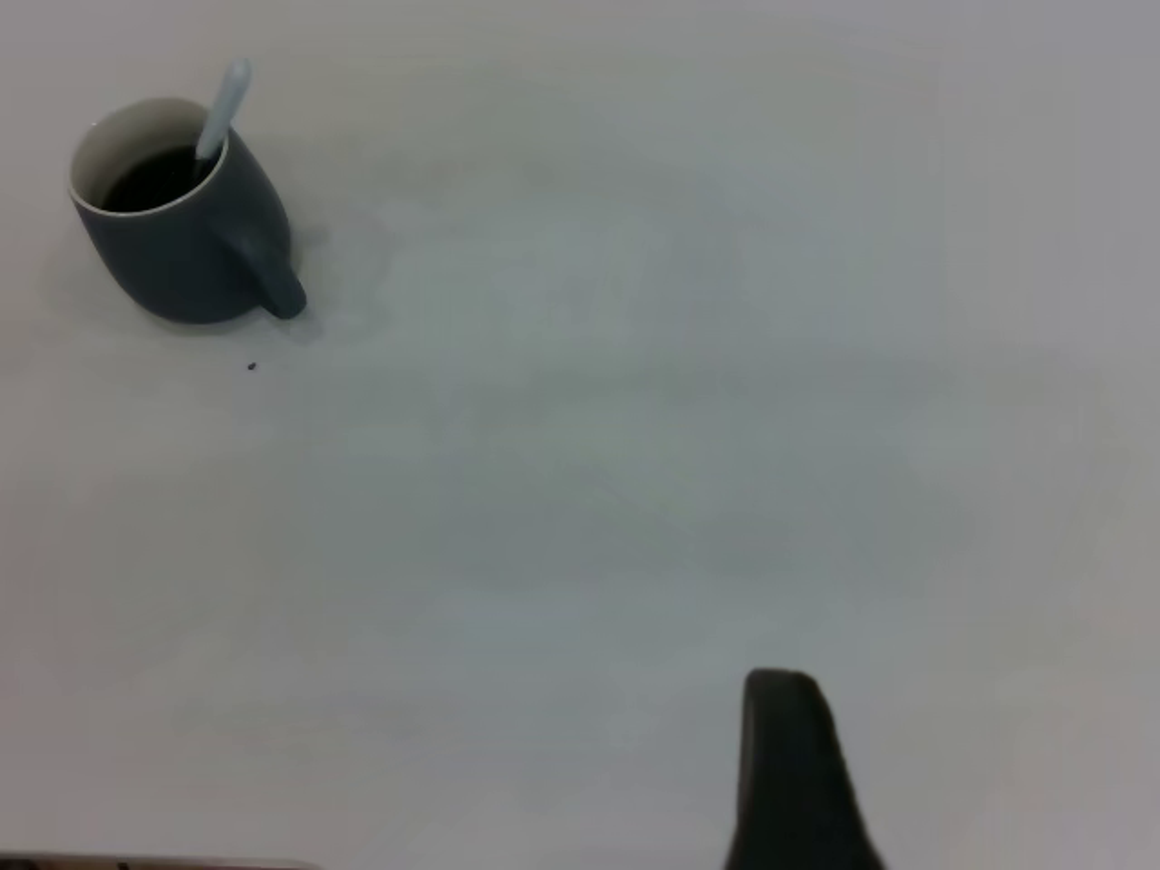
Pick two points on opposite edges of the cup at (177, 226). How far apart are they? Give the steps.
Physical span ≈ 9.3 cm
Opposite edges: (105, 263), (269, 181)
Span in the image = sqrt((269 - 105)^2 + (263 - 181)^2) = 183 px
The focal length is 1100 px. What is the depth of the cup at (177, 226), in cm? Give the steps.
Depth = focal length * physical span / span in the image = 1100 * 9.3 / 183 = 55.9 cm
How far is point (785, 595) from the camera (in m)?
0.504
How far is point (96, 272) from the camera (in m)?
0.625
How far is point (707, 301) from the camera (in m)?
0.588
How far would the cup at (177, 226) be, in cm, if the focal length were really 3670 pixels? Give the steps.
Depth = focal length * physical span / span in the image = 3670 * 9.3 / 183 = 186.5 cm
